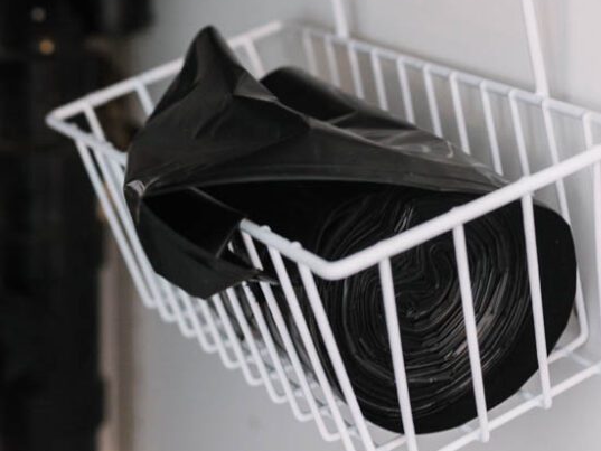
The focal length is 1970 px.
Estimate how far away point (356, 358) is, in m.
0.58
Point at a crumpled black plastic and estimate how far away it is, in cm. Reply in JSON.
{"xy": [338, 216], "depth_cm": 59.7}
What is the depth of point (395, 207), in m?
0.60
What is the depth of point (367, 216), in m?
0.60
